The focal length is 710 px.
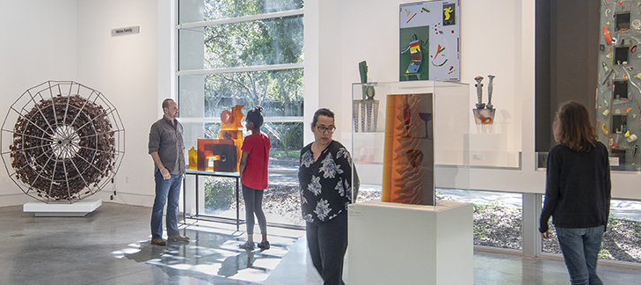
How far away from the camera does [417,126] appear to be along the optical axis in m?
4.07

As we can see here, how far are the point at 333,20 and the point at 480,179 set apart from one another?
272 cm

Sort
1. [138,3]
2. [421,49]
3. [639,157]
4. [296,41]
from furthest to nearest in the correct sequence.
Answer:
[138,3], [296,41], [421,49], [639,157]

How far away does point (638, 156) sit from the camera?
676 cm

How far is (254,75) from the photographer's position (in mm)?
10178

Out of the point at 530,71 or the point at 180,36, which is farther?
the point at 180,36

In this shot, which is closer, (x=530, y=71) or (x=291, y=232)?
(x=530, y=71)

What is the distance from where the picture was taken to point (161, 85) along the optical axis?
10955 millimetres

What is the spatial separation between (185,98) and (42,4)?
3343mm

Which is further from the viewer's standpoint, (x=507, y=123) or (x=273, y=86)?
(x=273, y=86)

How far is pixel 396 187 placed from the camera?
4.23 m

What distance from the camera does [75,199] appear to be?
35.2ft

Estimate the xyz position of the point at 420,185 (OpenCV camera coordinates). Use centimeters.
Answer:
(57, 24, 415)

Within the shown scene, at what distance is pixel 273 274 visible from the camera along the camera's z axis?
6.61m

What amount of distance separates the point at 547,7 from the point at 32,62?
27.9 ft

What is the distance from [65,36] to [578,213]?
1028cm

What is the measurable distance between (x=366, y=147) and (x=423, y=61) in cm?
416

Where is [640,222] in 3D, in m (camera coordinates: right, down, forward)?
(3.04, 0.75, 7.13)

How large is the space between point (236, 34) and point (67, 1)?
4.01m

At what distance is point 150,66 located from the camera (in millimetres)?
11372

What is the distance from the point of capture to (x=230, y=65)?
34.5 feet

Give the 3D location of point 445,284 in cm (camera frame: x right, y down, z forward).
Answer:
(69, 79, 408)

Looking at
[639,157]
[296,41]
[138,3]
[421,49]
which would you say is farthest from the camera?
[138,3]
